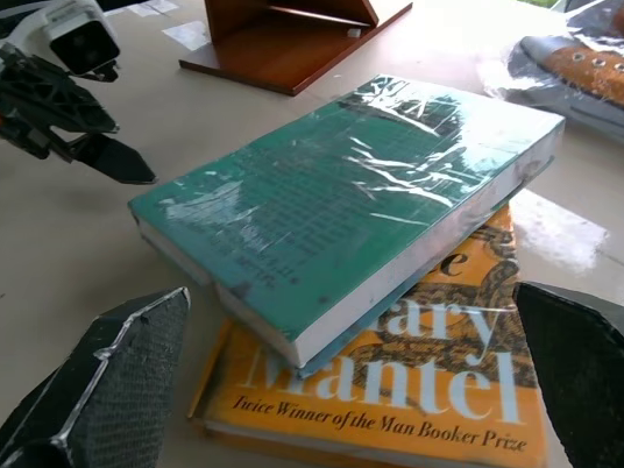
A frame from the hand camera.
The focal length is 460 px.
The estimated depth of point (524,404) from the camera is 18 cm.
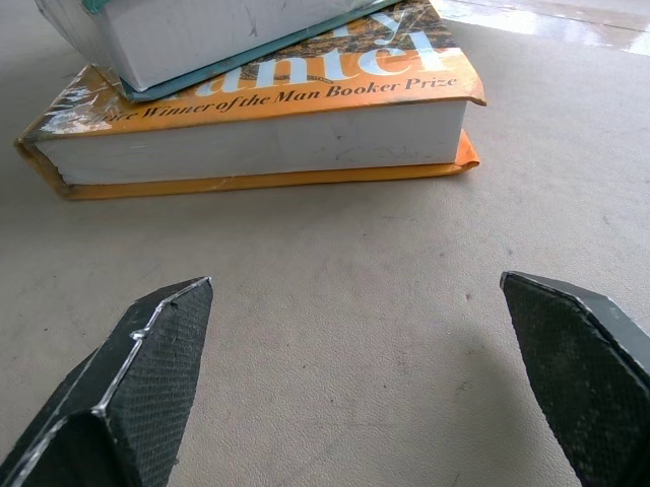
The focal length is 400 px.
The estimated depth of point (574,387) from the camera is 7 cm.
